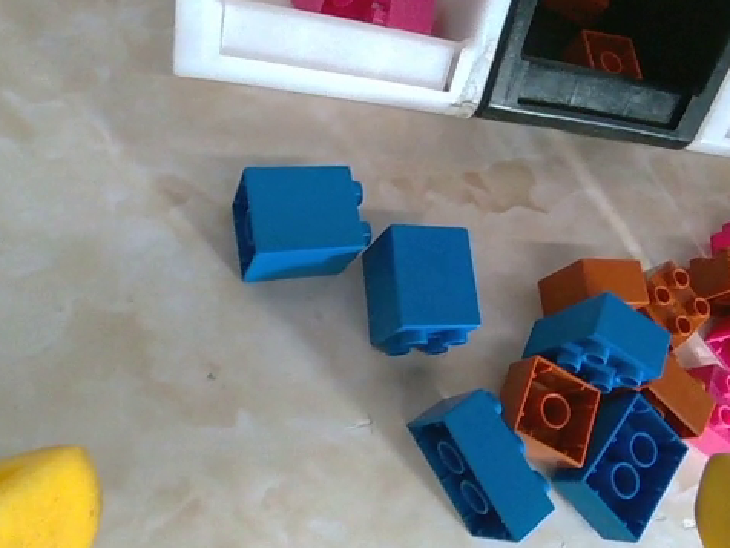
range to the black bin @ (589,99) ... 263 millimeters
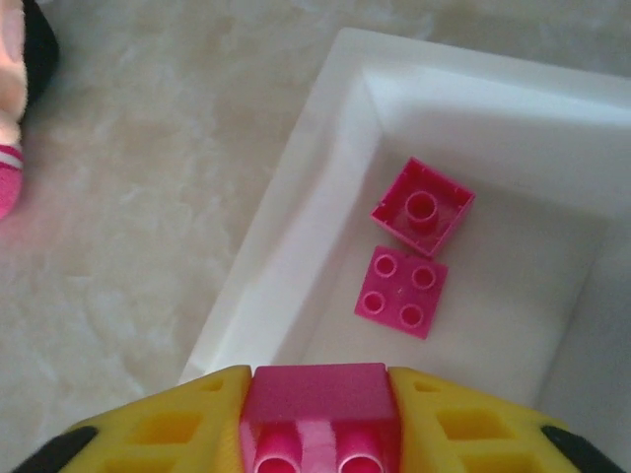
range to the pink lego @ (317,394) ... 79 millimeters
